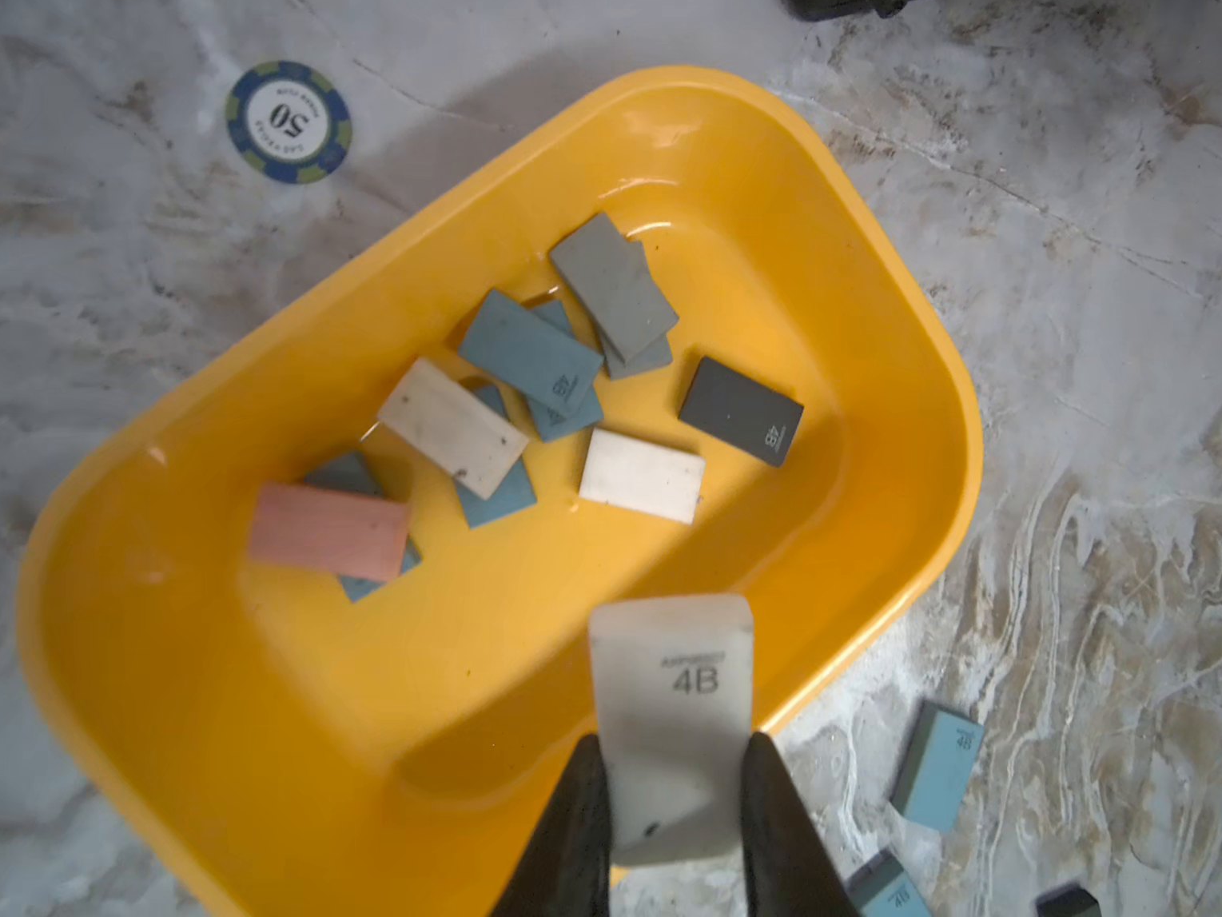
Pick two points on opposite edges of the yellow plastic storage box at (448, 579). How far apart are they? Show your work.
Real span ≈ 24.1 cm
Edge pixels: (122, 812), (899, 258)
Span in the image = √((899 - 122)² + (812 - 258)²) = 954 px
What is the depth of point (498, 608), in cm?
20.2
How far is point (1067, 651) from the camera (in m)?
0.246
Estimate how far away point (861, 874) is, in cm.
23.1
